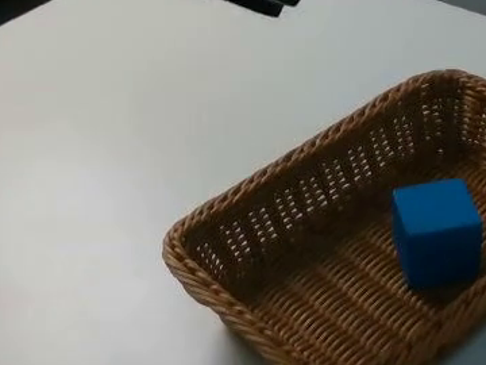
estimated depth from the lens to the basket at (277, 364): 45.8 cm
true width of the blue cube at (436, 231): 6.0 cm
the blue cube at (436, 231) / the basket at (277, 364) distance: 14.3 cm
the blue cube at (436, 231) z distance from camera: 52.8 cm
